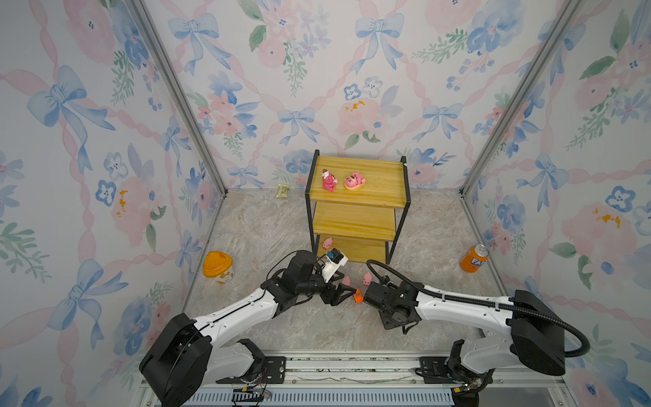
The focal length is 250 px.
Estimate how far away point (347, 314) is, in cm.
86.6
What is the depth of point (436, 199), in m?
1.196
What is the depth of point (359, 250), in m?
1.008
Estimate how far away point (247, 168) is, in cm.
116.7
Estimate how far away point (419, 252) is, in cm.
101.4
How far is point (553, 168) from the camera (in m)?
0.771
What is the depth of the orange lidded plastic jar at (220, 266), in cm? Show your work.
Endpoints: (214, 278), (226, 253)
Real size ≈ 8.9 cm
Apparent size = √((226 - 214)² + (278 - 253)²) = 28 px
Distance from the camera = focal length × real size / apparent size = 250 × 8.9 / 28 = 79.5 cm
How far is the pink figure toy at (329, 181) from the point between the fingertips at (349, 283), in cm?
31.8
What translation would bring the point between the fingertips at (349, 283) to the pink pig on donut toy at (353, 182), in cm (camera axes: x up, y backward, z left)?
30.3, 5.9, -0.9
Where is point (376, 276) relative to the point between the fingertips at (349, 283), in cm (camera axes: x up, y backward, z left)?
2.3, 1.9, -8.3
